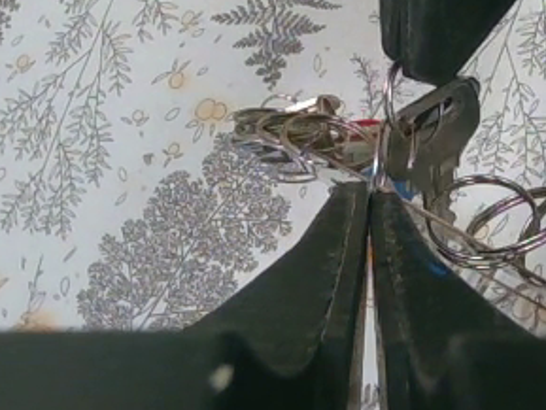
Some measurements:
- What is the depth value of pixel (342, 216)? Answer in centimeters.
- 12.4 cm
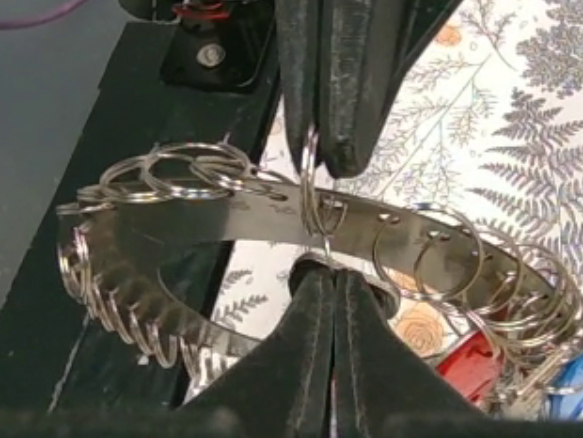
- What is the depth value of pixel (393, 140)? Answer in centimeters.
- 45.7 cm
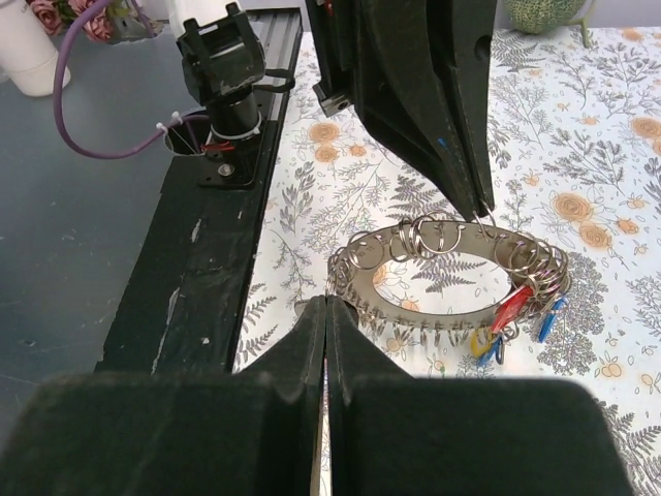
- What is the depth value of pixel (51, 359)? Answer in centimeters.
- 37.0 cm
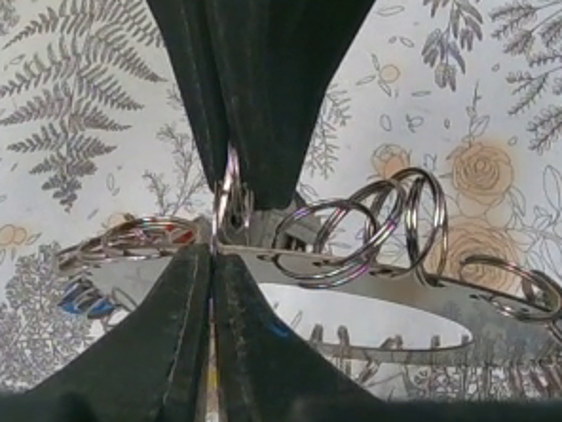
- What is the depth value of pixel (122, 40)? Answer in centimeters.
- 39.2 cm
